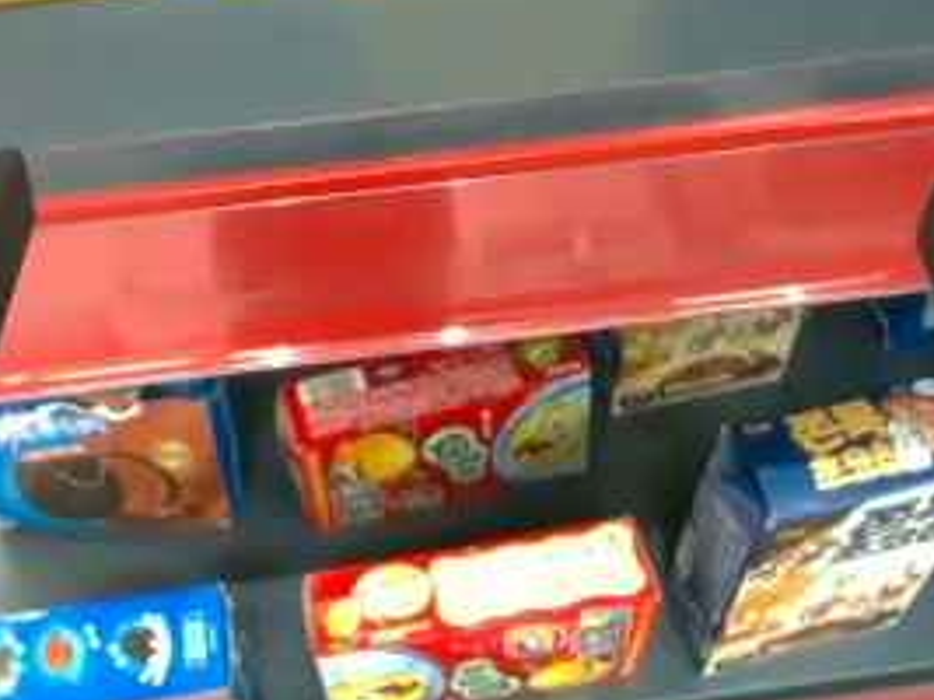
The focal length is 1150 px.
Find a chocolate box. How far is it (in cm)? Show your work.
Location: (449, 631)
Edges: (315, 654), (660, 592)
Size in pixels = √((660 - 315)² + (654 - 592)²) = 351 px
True size ≈ 14.1 cm
Depth = focal length × true size / size in pixels = 1150 × 14.1 / 351 = 46.2 cm
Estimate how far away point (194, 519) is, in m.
0.574
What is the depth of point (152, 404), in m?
0.523
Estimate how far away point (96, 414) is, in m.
0.526
